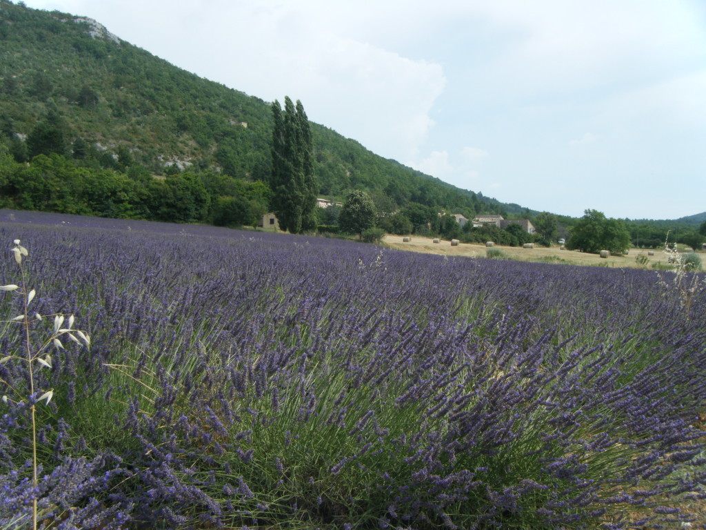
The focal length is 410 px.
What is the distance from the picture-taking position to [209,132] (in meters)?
63.9

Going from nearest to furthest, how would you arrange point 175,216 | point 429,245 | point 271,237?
point 271,237
point 175,216
point 429,245

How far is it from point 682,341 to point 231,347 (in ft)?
8.94

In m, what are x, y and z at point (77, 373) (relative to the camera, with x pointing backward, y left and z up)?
(-1.54, 1.05, -0.41)

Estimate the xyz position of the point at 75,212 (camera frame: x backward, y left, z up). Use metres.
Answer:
(-24.11, 16.48, 3.09)

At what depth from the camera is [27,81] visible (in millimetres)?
56125

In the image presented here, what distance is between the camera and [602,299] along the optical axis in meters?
4.56

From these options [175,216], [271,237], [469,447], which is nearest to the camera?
[469,447]

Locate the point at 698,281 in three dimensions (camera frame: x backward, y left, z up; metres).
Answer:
(-6.95, -5.92, -0.29)

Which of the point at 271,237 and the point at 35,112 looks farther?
the point at 35,112

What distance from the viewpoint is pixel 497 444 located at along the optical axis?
1.32m

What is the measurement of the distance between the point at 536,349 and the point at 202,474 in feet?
4.42

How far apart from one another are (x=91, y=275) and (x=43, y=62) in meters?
82.5

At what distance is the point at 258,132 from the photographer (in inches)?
2554

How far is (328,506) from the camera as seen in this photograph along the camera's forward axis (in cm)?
135

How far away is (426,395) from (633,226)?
303 feet

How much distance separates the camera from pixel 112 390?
4.79 ft

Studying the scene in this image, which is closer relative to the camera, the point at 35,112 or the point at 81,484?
the point at 81,484

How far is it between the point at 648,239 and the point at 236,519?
72.1 metres

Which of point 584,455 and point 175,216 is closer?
point 584,455

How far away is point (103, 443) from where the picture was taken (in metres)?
1.40

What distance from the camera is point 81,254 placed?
3.65 meters

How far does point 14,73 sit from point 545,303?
78.5 metres
